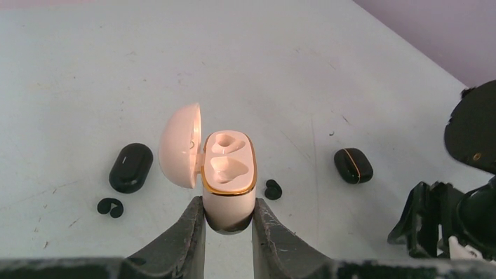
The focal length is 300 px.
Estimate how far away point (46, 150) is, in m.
0.361
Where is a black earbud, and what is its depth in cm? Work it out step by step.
Position in the image: (107, 202)
Edge pixels: (98, 202), (122, 211)
Size in the image = sqrt((122 - 98)**2 + (211 - 202)**2) = 26 px
True size ~ 2.7 cm
Distance = focal length * true size / size in the image = 300 * 2.7 / 26 = 31.2 cm
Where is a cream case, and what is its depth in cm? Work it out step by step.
Position in the image: (223, 161)
Edge pixels: (172, 117), (253, 208)
Size in the image = sqrt((253 - 172)**2 + (208 - 117)**2) = 122 px
True size ~ 5.1 cm
Distance = focal length * true size / size in the image = 300 * 5.1 / 122 = 12.5 cm
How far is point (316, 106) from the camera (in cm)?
48.8
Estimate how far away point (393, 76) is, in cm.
57.7
